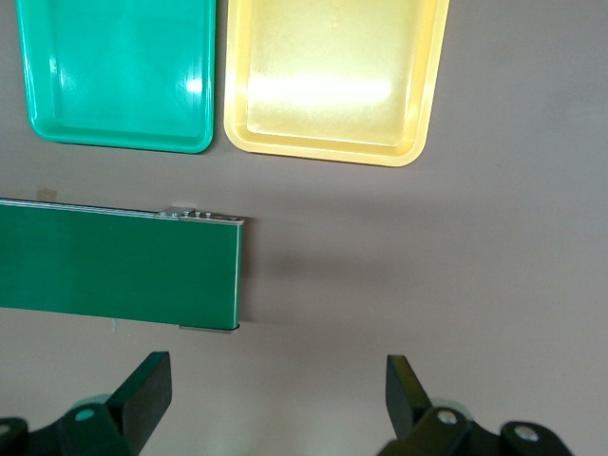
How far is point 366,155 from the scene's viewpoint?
49.1 centimetres

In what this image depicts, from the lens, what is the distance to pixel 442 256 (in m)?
0.542

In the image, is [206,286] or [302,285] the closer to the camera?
[206,286]

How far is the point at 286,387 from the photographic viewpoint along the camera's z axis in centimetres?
60.9

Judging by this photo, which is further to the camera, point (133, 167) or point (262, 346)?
point (262, 346)

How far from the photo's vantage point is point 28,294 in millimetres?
507

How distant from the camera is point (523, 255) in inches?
21.13

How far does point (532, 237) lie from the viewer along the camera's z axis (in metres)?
0.530

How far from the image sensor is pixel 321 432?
2.062 ft

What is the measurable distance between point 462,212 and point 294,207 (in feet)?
0.792

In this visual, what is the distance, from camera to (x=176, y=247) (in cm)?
48.2

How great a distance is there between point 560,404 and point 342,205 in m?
0.487

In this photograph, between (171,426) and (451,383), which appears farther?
(171,426)

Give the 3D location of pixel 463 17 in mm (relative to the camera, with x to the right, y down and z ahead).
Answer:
(200, -271, 465)

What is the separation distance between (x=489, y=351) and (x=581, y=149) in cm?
32.3

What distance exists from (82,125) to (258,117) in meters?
0.253

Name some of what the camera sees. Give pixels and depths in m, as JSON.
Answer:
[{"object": "conveyor belt", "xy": [114, 271], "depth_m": 0.494}]

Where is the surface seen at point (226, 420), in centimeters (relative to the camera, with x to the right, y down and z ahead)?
(-13.8, 33.0, 63.0)
